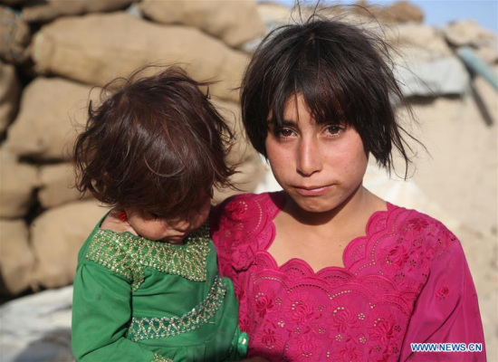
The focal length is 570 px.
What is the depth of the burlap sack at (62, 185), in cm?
347.1
